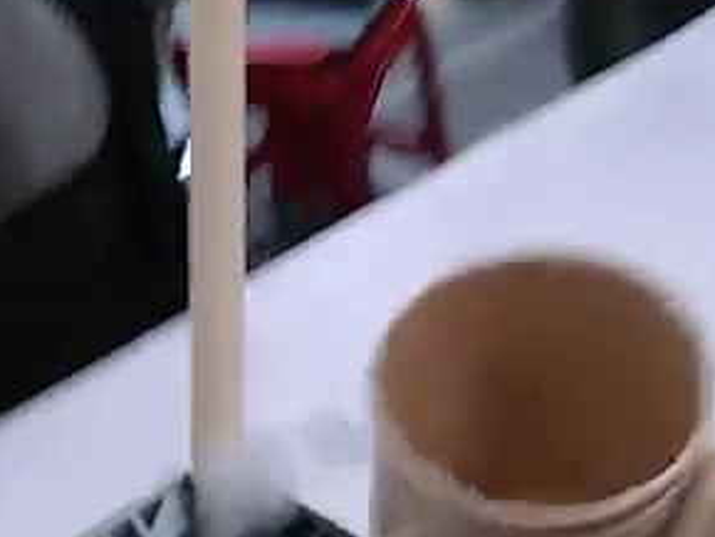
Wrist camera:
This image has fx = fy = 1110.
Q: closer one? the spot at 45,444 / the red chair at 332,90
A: That's the spot at 45,444.
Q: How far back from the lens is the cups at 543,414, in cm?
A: It's about 29.9 cm away.
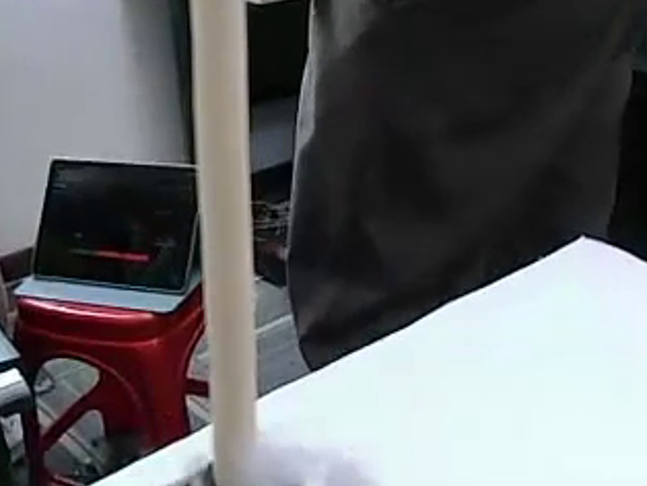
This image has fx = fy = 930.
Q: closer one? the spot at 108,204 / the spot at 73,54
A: That's the spot at 108,204.
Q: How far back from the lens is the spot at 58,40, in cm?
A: It's about 208.7 cm away.
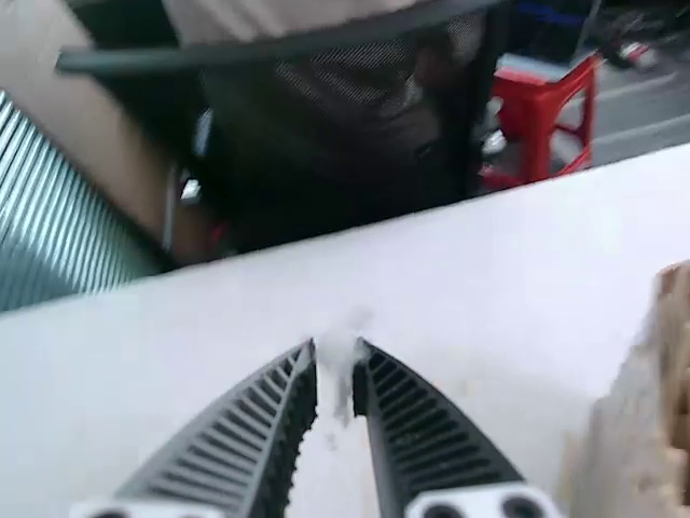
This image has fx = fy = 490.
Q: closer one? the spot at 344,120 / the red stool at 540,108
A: That's the spot at 344,120.
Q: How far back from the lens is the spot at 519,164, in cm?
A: It's about 137.4 cm away.
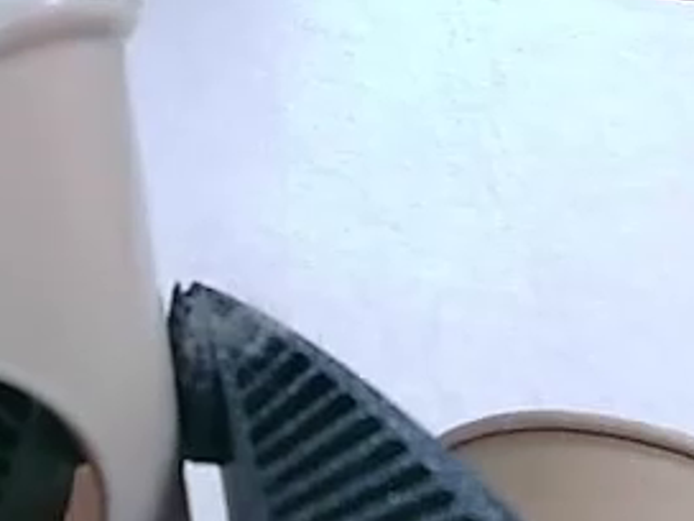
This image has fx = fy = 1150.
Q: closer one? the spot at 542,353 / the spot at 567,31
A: That's the spot at 542,353.
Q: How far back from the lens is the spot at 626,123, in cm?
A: It's about 37.9 cm away.
